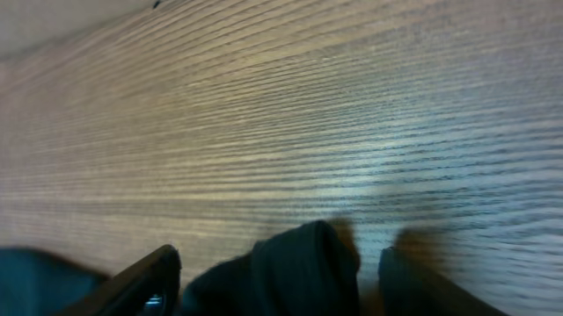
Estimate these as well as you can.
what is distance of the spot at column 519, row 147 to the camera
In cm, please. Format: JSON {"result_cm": 11.2}
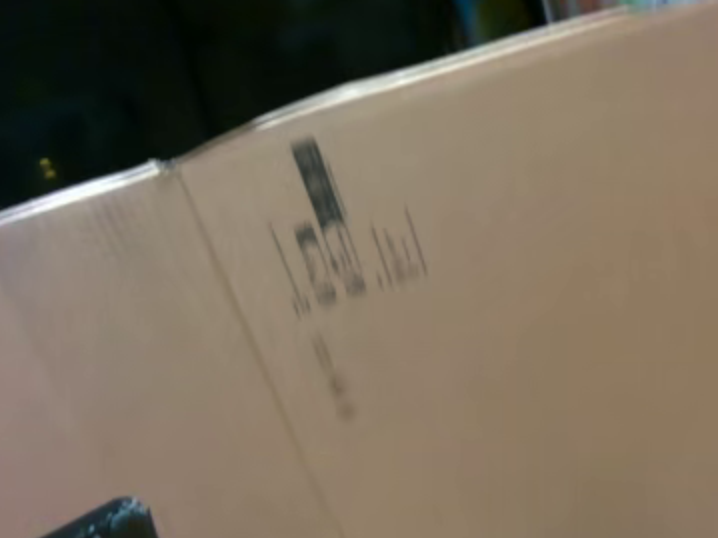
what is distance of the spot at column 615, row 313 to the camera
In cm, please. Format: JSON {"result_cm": 52.0}
